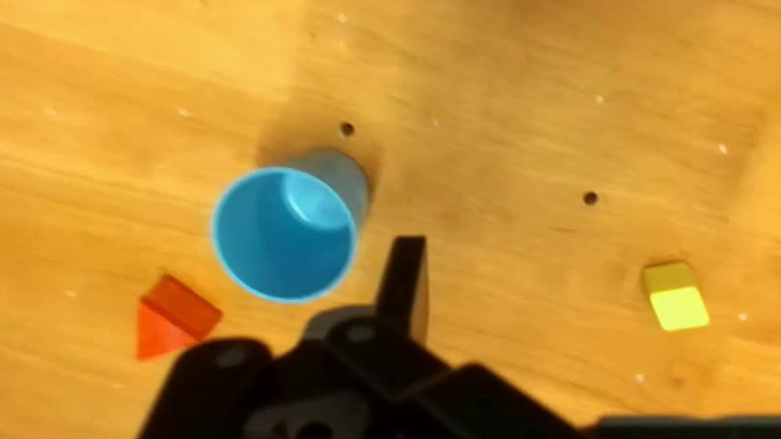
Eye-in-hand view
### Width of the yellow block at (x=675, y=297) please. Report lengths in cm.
3.2 cm

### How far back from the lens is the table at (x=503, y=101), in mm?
436 mm

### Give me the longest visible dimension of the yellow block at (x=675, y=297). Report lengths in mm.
45 mm

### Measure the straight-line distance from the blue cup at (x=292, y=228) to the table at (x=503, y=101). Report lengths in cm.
15.8 cm

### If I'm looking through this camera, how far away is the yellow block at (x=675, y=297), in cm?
44.3 cm

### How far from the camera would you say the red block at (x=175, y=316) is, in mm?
462 mm

